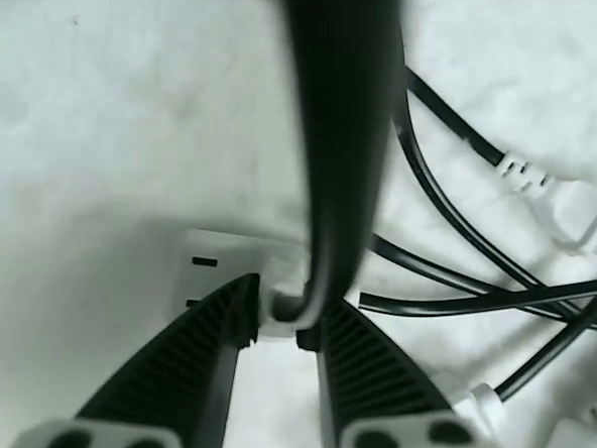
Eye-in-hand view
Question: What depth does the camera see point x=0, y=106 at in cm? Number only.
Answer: 12.5

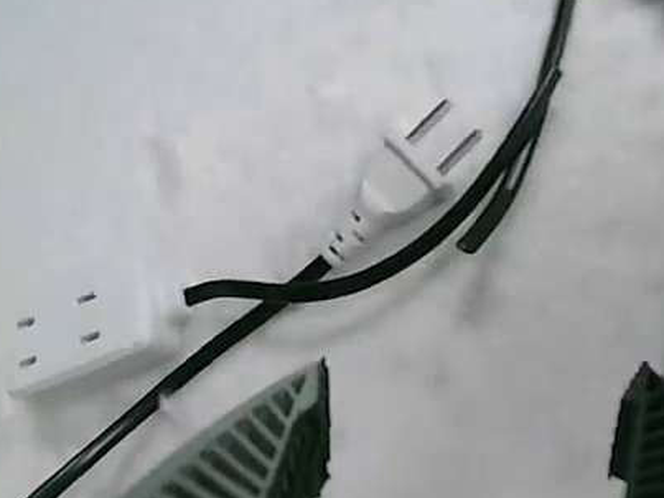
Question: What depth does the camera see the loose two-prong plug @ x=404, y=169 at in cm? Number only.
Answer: 19.6

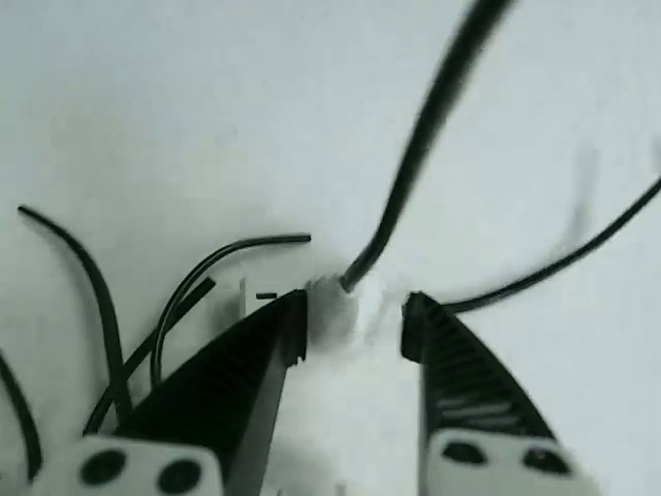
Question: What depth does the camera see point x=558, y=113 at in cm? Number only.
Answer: 21.1

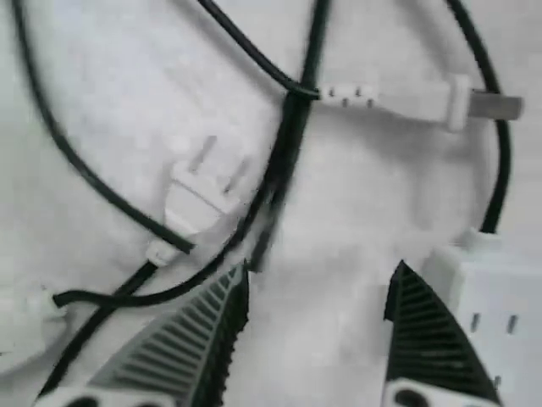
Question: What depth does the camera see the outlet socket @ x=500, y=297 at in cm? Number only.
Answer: 11.3

